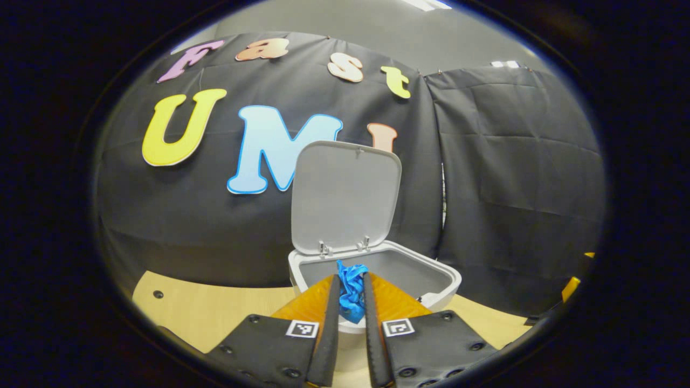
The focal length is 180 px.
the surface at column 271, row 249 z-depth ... 51.7 cm
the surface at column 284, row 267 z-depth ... 54.3 cm
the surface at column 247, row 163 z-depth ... 47.0 cm
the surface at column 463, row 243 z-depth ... 67.4 cm
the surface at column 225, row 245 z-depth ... 43.2 cm
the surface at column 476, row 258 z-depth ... 61.4 cm
